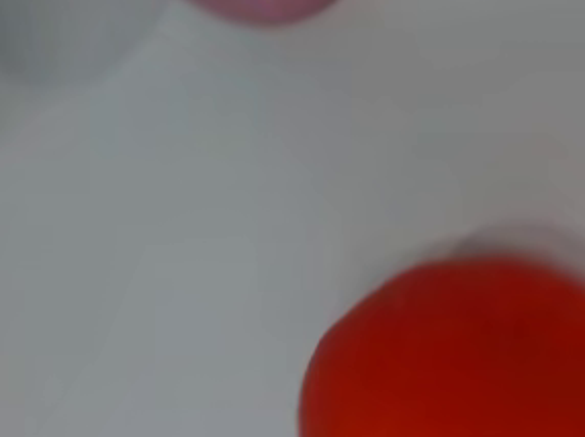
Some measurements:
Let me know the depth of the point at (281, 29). It's roughly 13.7 inches from the lens.
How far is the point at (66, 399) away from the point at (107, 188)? It comes to 2.8 inches.
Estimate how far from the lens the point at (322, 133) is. 13.3 inches or so.
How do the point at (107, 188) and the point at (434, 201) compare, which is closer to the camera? The closer one is the point at (434, 201).
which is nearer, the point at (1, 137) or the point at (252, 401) the point at (252, 401)
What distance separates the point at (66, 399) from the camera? Its depth is about 16.3 inches.
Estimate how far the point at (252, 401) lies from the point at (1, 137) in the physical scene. It comes to 5.6 inches.
